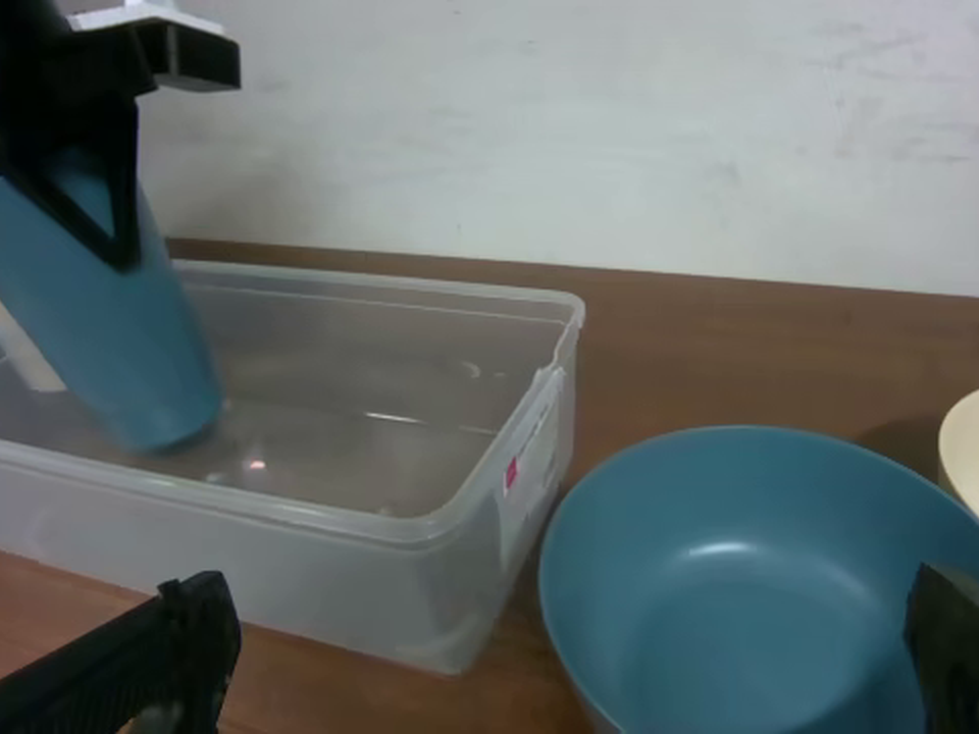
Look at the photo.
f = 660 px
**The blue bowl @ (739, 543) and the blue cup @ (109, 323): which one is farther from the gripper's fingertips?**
the blue cup

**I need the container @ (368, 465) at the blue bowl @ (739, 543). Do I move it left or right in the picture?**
right

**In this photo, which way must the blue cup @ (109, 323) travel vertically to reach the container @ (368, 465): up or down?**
down

